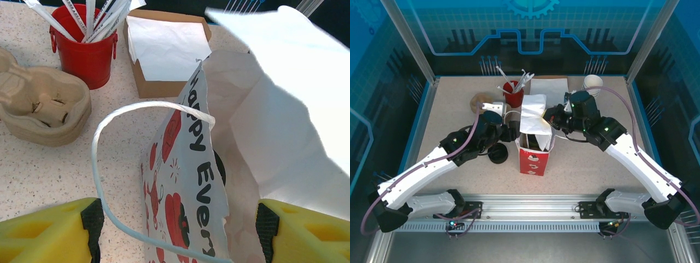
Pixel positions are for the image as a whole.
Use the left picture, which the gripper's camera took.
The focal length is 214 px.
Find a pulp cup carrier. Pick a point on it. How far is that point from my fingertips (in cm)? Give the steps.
Where the fingertips would meet: pixel (177, 209), depth ~ 9.3 cm
Pulp cup carrier: pixel (44, 104), depth ~ 33.3 cm
Ahead = object depth - fingertip depth = 33.3 - 9.3 = 24.0 cm
Right of the fingertips ~ -20.7 cm
Down from the fingertips ~ -7.6 cm
Distance = sqrt(ahead**2 + right**2 + down**2) = sqrt(24.0**2 + (-20.7)**2 + (-7.6)**2) = 32.6 cm
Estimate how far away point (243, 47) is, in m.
0.652
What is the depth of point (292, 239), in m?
0.065
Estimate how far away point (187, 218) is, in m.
0.147
